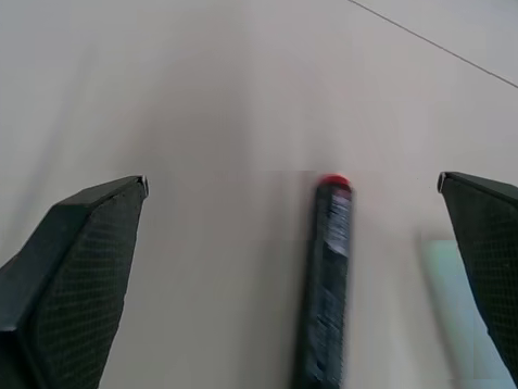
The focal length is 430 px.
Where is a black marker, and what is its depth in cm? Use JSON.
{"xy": [317, 367], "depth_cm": 13.2}
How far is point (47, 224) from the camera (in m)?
0.071
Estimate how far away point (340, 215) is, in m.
0.165
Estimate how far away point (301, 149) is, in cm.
20.3
